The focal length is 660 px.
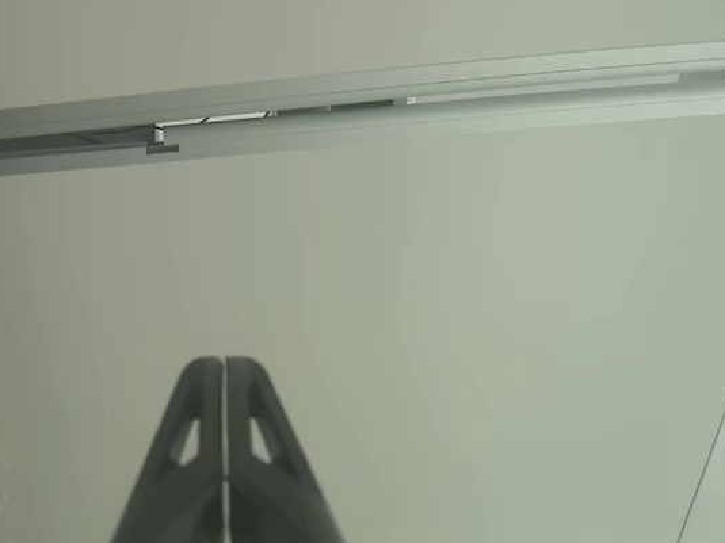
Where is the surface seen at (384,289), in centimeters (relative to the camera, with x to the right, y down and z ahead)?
(2.3, 2.2, 83.5)

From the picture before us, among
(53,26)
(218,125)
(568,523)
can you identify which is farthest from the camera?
(568,523)

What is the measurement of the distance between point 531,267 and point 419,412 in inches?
9.44

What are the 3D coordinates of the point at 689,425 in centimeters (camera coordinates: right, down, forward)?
(46.7, 22.8, 104.9)

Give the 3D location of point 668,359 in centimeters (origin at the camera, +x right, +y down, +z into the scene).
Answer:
(40.9, 12.3, 98.7)

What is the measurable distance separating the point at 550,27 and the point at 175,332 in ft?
1.738

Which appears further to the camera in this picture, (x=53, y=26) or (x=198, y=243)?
(x=198, y=243)

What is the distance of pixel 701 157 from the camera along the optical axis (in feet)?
2.850

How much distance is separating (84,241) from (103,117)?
0.145 meters

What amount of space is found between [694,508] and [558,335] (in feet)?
1.521

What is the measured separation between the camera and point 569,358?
3.109ft

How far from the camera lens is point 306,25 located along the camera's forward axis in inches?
26.73

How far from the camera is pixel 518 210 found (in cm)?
83.6

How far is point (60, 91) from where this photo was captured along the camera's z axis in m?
0.643

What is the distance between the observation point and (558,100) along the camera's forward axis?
2.621ft

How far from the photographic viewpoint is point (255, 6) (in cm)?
65.8

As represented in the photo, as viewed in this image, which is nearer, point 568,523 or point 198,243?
point 198,243

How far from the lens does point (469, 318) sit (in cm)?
88.4

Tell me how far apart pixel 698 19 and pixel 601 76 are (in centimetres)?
11.0

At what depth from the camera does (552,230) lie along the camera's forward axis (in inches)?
33.81

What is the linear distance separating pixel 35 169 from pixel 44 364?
0.248 metres

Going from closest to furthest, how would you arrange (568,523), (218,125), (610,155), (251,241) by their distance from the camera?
(218,125) < (251,241) < (610,155) < (568,523)

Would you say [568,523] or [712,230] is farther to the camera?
[568,523]
